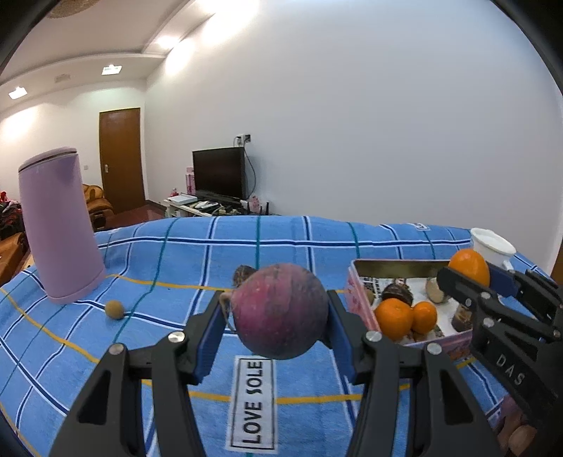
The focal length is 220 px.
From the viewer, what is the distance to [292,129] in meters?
1.406

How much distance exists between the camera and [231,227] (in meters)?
0.348

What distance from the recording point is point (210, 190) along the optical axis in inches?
78.93

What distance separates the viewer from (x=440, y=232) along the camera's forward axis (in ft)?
1.101

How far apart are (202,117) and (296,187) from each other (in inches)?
56.61

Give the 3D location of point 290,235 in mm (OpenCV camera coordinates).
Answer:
(24, -8, 339)

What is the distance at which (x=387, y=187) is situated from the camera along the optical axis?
3.662 feet

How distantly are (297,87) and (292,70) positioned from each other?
167 millimetres

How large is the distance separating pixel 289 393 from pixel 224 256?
8.67 inches

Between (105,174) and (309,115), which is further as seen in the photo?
(105,174)

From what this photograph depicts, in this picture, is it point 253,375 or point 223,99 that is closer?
point 253,375

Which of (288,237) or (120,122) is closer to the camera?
(288,237)

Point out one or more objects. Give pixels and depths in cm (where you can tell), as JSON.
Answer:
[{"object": "tall lilac tumbler", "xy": [58, 225]}, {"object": "box", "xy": [357, 291], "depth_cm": 21.8}, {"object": "small tan ball-shaped fruit", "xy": [114, 309], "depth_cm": 19.9}, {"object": "blue checked cloth", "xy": [175, 253], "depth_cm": 31.6}, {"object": "round purple-red fruit", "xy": [281, 310], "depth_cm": 9.0}]

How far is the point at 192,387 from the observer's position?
0.144 m

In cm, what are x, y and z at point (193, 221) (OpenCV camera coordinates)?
(-14.4, -3.4, 36.0)

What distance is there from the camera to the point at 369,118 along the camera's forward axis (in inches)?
40.80

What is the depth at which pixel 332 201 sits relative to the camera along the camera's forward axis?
1.386 metres

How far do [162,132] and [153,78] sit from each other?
4.450 ft
